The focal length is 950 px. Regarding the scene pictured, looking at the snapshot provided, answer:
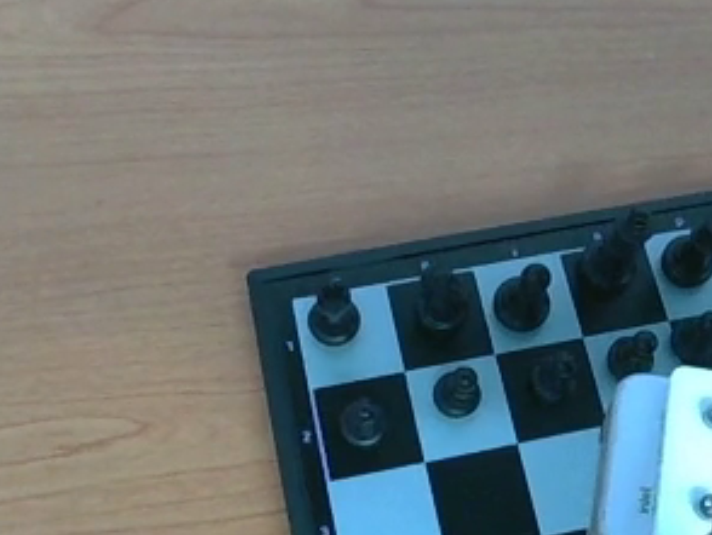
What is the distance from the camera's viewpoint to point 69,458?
0.32m

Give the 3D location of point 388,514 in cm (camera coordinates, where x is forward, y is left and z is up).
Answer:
(30.0, -1.1, -7.9)

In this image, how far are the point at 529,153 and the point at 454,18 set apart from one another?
2.68 inches

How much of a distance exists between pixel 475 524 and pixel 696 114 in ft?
0.63

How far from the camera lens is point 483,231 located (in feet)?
1.11

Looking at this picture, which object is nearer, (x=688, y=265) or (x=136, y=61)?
(x=688, y=265)

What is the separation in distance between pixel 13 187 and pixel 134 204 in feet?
0.15

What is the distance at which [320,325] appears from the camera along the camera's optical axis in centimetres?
31.7

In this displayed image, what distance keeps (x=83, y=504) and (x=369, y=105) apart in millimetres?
183

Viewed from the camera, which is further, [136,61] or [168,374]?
[136,61]

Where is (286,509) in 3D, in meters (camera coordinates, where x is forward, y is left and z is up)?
(0.302, 0.022, -0.078)

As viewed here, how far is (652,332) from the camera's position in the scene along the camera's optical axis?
30.5 centimetres

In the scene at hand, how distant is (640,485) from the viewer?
18.5 cm

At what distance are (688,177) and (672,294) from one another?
60 mm

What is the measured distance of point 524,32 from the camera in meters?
0.39

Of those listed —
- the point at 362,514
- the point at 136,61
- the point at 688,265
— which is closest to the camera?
the point at 362,514

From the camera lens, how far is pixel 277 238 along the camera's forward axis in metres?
0.35

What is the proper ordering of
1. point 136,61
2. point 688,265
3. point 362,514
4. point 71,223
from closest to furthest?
point 362,514 → point 688,265 → point 71,223 → point 136,61

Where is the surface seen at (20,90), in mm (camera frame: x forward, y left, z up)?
(377, 130, 68)

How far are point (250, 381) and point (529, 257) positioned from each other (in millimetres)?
108

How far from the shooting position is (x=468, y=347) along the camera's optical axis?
0.32 metres

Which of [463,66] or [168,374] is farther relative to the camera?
[463,66]

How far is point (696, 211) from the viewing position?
0.34 m
